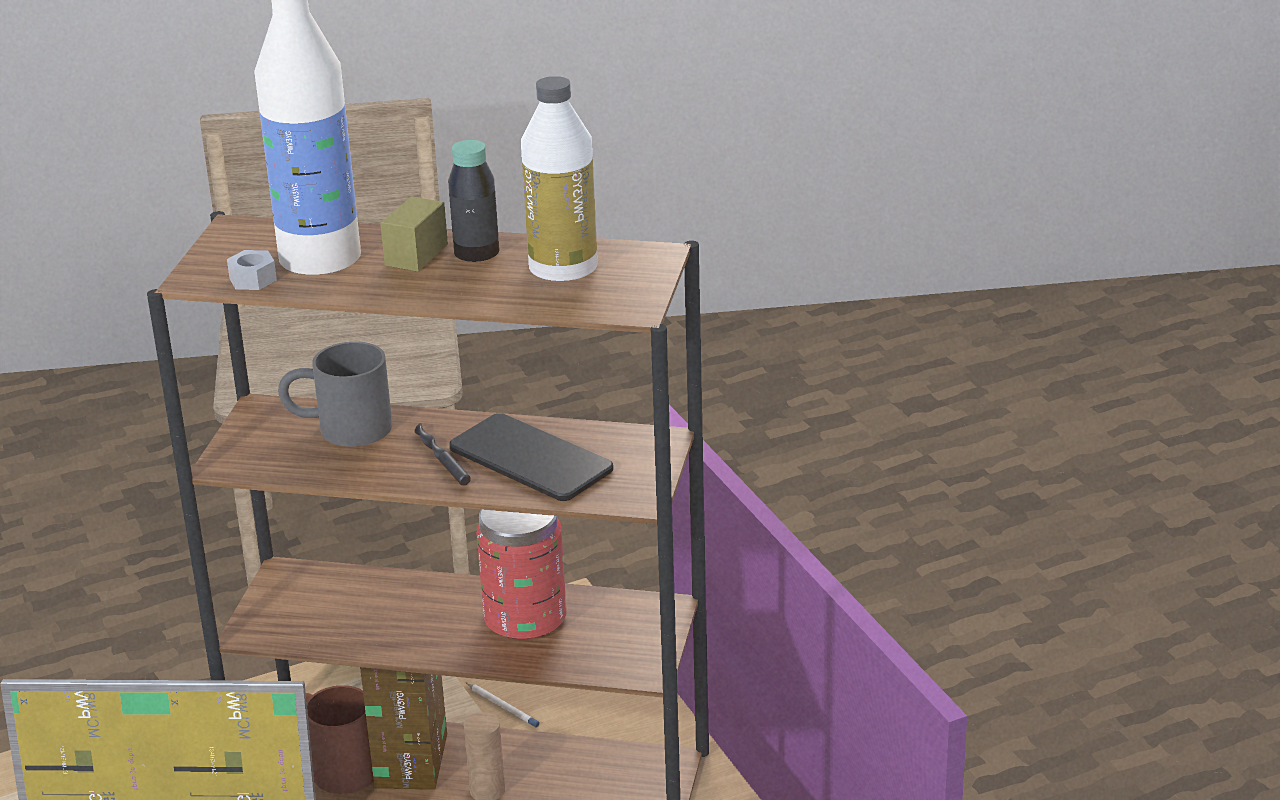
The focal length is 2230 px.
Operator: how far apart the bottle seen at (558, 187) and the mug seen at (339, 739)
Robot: Close to 0.67 m.
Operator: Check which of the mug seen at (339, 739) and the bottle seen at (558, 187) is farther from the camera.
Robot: That would be the mug.
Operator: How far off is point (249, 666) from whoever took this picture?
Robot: Looks like 4.04 m.
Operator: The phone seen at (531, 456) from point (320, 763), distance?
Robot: About 0.44 m apart.
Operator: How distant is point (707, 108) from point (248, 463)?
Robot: Somewhere around 2.85 m.
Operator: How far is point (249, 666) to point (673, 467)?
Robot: They're about 2.11 m apart.
